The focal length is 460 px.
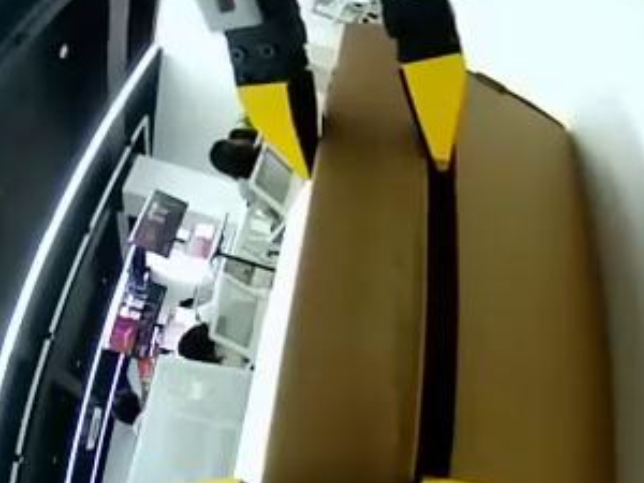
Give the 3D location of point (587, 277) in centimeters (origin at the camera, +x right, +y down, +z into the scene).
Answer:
(13.1, 1.5, 19.5)

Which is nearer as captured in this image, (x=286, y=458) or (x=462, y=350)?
(x=286, y=458)

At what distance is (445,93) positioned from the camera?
14.7cm

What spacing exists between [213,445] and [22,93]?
3.13 metres

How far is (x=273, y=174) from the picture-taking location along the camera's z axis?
3086 mm

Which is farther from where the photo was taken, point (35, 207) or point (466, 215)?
point (35, 207)

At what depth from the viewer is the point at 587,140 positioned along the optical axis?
231 millimetres

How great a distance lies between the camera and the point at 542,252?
18.8cm

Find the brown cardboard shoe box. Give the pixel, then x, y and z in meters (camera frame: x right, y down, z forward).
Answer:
(524,346), at (0.079, 0.039, 0.160)

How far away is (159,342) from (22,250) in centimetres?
149.9

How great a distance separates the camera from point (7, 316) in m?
3.08

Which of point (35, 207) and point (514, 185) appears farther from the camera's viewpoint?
point (35, 207)

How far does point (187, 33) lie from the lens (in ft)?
16.27

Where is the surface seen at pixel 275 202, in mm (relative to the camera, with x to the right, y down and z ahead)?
(-310, -264, 3034)

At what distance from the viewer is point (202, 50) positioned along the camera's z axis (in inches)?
200.21

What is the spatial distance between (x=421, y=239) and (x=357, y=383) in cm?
5.5

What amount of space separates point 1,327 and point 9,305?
20.1cm

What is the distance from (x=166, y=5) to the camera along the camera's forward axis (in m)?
4.72
